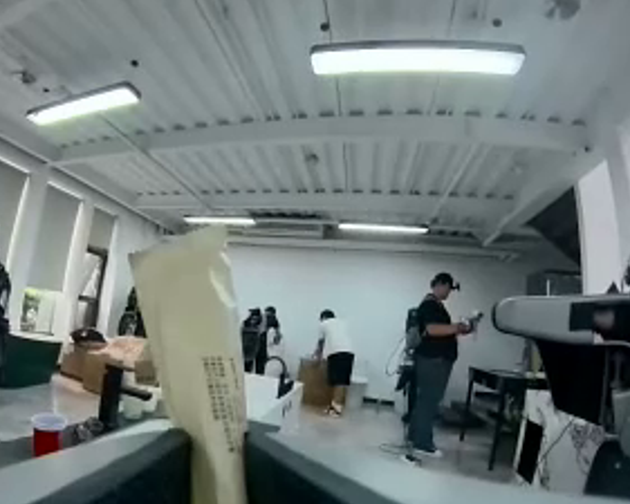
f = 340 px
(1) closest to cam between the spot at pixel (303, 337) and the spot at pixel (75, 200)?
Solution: The spot at pixel (75, 200).
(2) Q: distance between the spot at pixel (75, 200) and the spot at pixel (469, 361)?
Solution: ~20.9 feet.
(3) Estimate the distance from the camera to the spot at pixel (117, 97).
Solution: ~6.5 feet.
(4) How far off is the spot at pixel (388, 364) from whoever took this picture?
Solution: ~16.9 feet.
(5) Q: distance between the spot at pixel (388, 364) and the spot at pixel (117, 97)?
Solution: ~16.1 feet.
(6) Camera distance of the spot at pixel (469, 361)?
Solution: ~16.8 feet.
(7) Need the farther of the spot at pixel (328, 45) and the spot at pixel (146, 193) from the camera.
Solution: The spot at pixel (146, 193).
